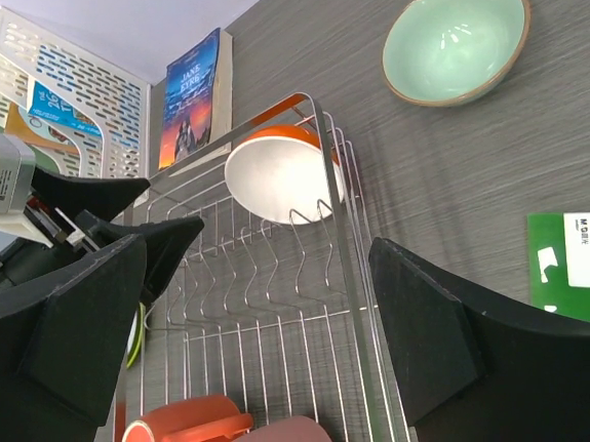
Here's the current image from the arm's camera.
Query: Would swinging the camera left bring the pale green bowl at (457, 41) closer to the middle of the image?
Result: No
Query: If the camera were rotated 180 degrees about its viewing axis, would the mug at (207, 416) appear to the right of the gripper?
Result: Yes
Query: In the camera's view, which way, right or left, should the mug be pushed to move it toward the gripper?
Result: Right
